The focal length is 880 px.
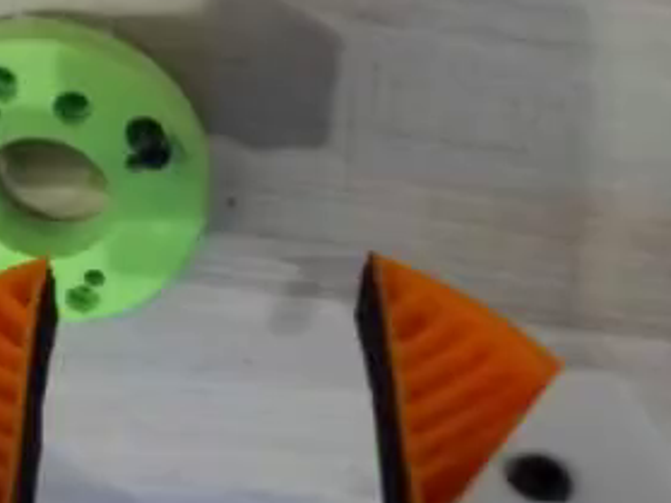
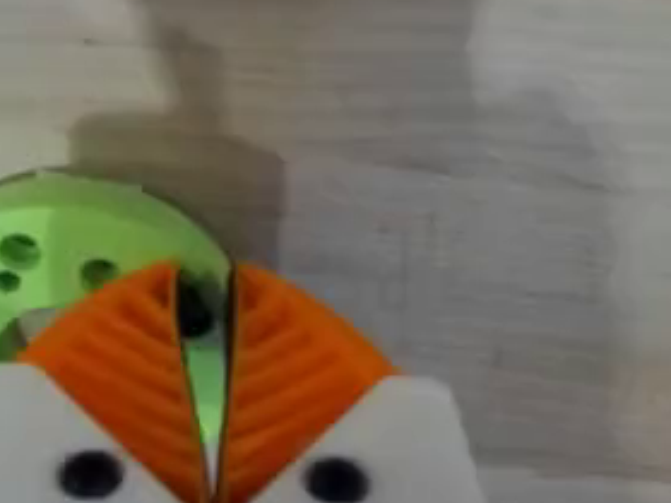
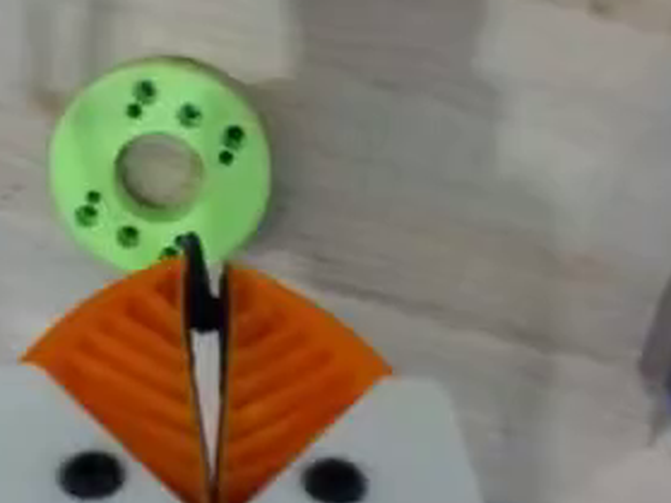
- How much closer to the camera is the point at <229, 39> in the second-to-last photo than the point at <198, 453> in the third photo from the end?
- 13 cm
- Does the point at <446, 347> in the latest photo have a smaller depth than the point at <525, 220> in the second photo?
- no
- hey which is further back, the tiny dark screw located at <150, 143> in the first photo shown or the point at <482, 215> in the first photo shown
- the point at <482, 215> in the first photo shown
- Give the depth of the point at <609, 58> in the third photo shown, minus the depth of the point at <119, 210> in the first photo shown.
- 13 cm
